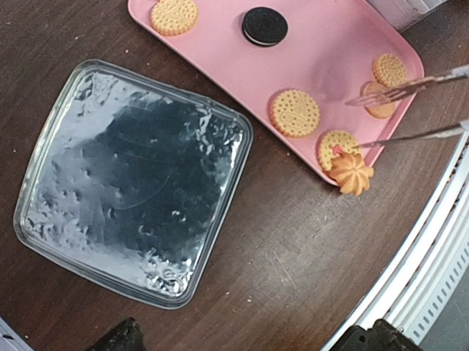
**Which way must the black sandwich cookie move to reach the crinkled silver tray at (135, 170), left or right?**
left

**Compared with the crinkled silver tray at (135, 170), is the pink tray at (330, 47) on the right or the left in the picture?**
right

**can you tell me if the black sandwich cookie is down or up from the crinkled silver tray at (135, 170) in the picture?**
up

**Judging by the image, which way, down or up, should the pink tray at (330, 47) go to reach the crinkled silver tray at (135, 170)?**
down

